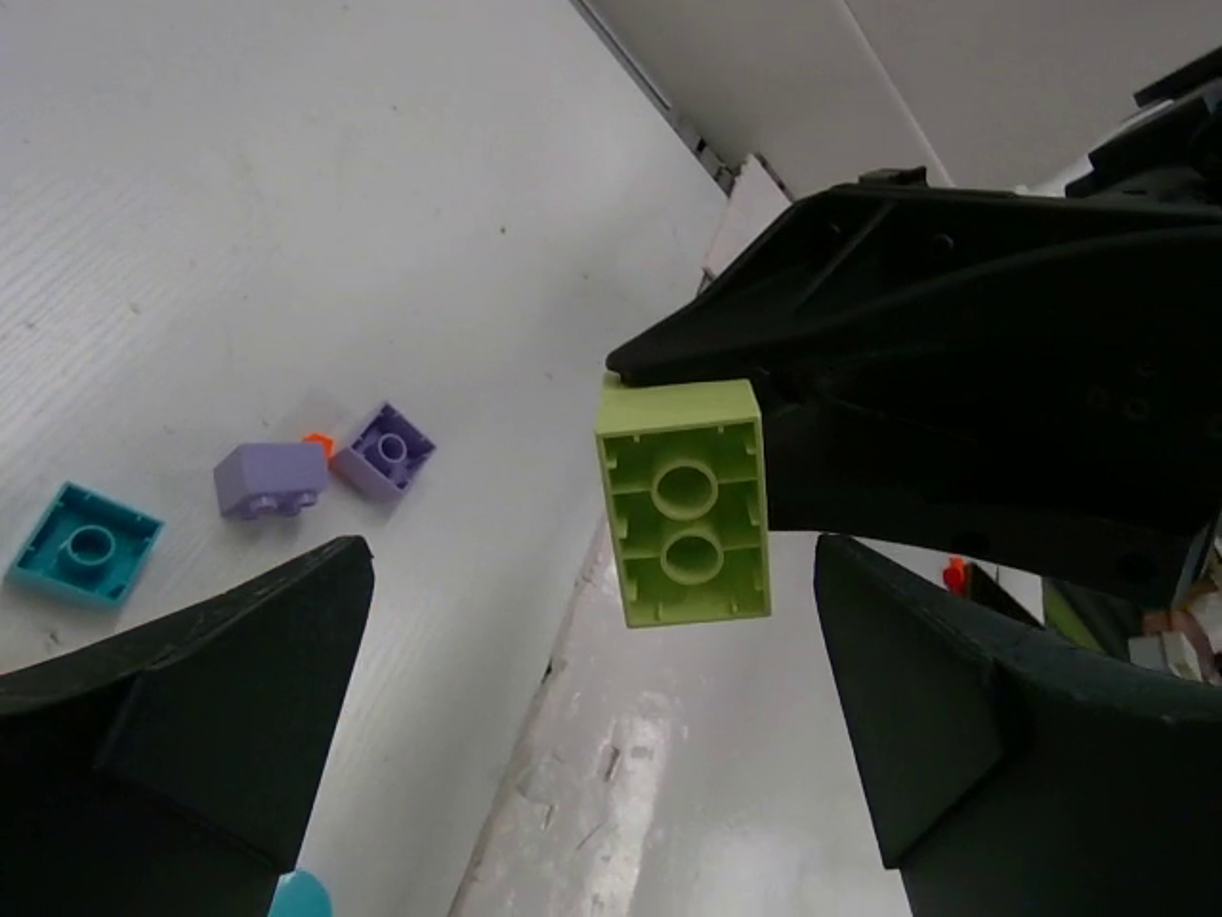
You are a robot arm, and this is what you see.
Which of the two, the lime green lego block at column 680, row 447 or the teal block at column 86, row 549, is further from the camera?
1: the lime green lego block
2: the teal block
2

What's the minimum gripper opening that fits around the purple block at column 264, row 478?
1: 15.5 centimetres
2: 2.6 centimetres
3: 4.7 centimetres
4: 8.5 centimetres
2

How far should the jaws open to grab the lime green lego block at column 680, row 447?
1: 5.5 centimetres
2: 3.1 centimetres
2

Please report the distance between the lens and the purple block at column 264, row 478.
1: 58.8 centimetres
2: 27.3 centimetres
2

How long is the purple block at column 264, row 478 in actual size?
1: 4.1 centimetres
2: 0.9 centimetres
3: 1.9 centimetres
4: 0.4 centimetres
1

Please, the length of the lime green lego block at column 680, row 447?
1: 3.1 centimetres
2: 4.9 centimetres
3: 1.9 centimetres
2

